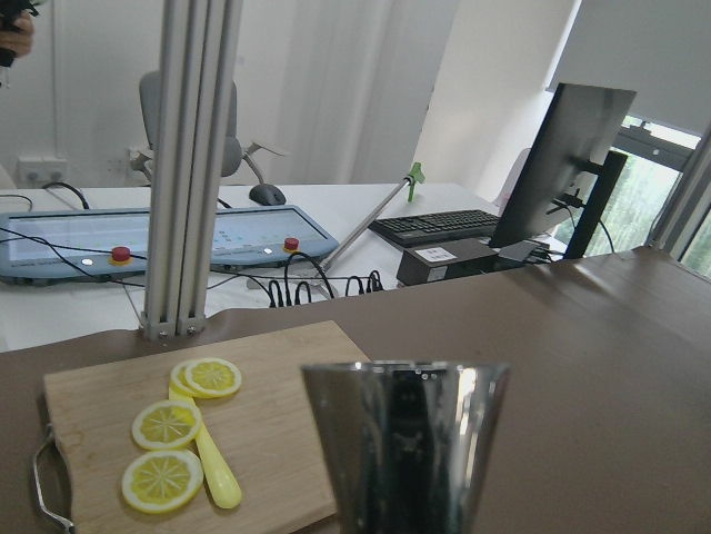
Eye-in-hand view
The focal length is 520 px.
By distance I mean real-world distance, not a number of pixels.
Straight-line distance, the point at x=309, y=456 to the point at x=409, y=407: 38.4 cm.
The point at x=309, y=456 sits 47.5 cm from the camera.
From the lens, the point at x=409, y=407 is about 12.2 cm away.
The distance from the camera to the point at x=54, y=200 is 105.9 cm.
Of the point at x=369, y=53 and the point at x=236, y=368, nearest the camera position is the point at x=236, y=368.
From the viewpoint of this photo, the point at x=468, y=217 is 146.2 cm away.
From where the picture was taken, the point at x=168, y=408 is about 47.9 cm away.
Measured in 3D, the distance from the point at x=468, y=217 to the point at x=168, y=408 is 113.4 cm.
